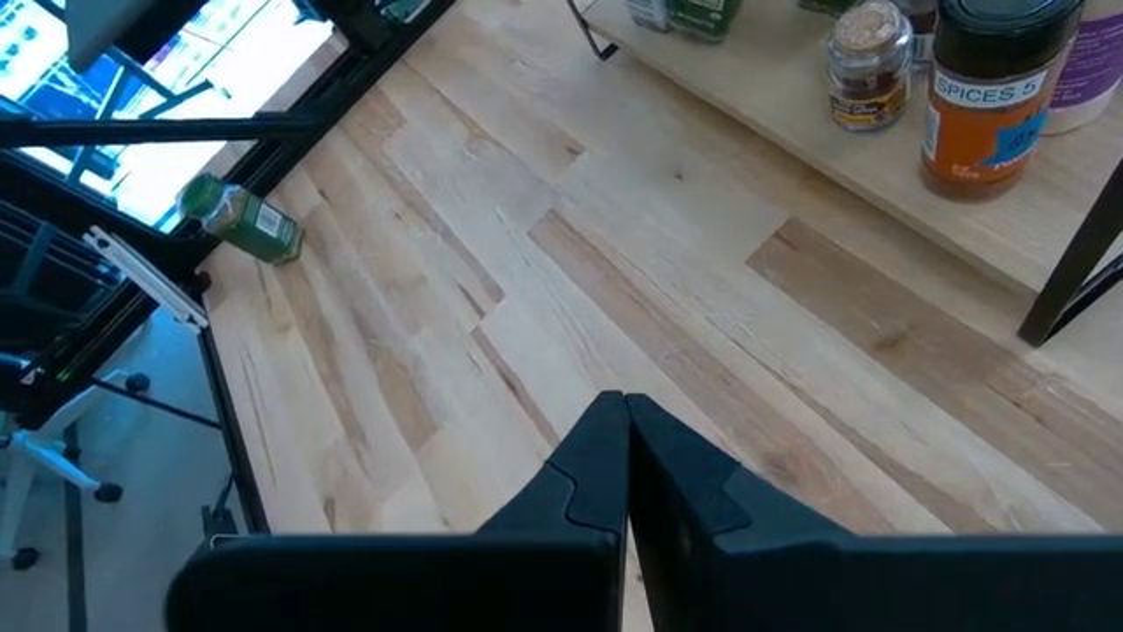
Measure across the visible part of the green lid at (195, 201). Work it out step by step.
Real span ≈ 4.4 cm
Edge pixels: (184, 213), (217, 179)
Span in pixels = √((217 − 184)² + (213 − 179)²) = 47 px
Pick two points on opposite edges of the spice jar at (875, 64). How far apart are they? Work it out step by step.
Real span ≈ 3.8 cm
Edge pixels: (829, 64), (909, 64)
Span in pixels = 909 − 829 = 80 px
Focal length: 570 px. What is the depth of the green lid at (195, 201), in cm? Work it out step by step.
Depth = focal length × real span ÷ span in pixels = 570 × 4.4 ÷ 47 = 53.4 cm
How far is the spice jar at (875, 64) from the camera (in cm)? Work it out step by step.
Depth = focal length × real span ÷ span in pixels = 570 × 3.8 ÷ 80 = 27.1 cm
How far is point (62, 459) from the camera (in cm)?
187.4
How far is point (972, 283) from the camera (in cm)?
30.5
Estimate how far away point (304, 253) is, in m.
0.601
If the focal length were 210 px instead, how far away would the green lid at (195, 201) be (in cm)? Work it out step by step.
Depth = focal length × real span ÷ span in pixels = 210 × 4.4 ÷ 47 = 19.7 cm
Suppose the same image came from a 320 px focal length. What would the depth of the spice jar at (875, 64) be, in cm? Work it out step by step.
Depth = focal length × real span ÷ span in pixels = 320 × 3.8 ÷ 80 = 15.2 cm
